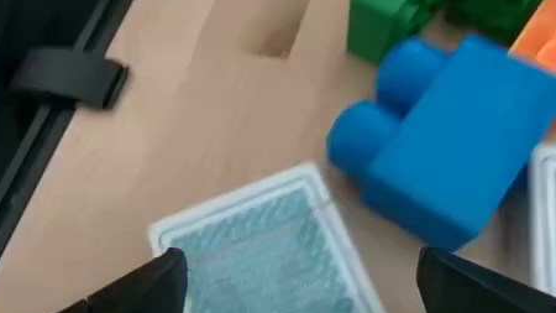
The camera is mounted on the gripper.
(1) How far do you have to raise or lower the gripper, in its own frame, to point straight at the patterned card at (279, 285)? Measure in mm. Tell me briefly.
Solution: It's 27 mm down in the gripper's frame.
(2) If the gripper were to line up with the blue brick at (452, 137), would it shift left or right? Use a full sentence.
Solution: To reach the blue brick at (452, 137), the hand has to go right.
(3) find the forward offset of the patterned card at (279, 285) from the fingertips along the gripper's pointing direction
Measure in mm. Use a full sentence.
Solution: Along where the gripper points, the separation between its tips and the patterned card at (279, 285) is 32 mm.
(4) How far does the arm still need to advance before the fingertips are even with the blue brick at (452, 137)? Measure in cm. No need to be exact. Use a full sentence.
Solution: Depth-wise, along the approach, the blue brick at (452, 137) lies in front of the fingers by 3 cm.
